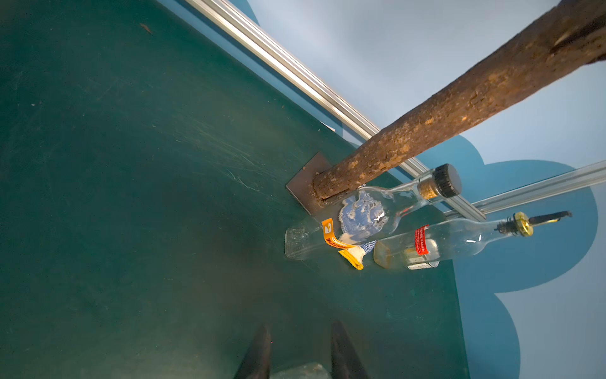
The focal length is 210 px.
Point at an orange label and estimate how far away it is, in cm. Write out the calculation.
Position in the image: (331, 240)
Edge pixels: (322, 222), (343, 248)
Size in the image = √((343 - 322)² + (248 - 222)²) = 33 px
Real size ≈ 4.3 cm
Distance = focal length × real size / size in the image = 210 × 4.3 / 33 = 27.4 cm
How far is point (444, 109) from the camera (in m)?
0.24
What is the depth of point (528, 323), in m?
0.53
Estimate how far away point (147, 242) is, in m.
0.28
